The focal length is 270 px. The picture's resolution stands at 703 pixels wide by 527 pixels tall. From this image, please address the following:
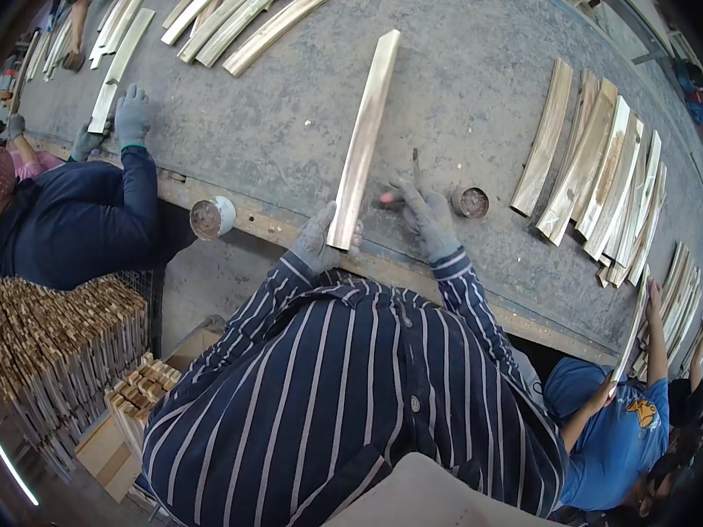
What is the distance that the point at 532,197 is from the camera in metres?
0.428

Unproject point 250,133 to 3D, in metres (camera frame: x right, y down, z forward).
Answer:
(-0.192, -0.251, 0.450)

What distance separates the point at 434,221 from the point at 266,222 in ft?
1.004

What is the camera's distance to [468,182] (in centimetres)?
45.0

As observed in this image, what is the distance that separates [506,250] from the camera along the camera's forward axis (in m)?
0.472

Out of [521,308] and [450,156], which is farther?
[521,308]

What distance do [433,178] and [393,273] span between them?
192mm

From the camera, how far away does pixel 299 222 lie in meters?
0.486

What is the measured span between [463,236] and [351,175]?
0.789 ft

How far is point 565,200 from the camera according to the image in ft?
1.275

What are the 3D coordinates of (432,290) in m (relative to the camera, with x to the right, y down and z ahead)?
(0.157, 0.052, 0.507)

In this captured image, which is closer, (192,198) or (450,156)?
(450,156)

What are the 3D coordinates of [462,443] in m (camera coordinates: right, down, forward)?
(0.085, 0.134, 0.157)

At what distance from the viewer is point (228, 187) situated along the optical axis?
1.557 feet

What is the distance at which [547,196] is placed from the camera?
434mm

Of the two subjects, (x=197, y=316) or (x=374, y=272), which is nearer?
(x=374, y=272)

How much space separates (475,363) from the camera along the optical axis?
21.4cm

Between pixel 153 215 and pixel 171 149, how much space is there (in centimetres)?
15.9

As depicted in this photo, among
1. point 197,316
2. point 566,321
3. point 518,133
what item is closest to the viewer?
point 518,133

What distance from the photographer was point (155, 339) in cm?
150.2

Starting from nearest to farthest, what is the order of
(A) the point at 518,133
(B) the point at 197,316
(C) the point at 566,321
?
(A) the point at 518,133
(C) the point at 566,321
(B) the point at 197,316

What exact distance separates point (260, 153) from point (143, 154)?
259 millimetres

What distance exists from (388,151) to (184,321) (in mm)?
1685
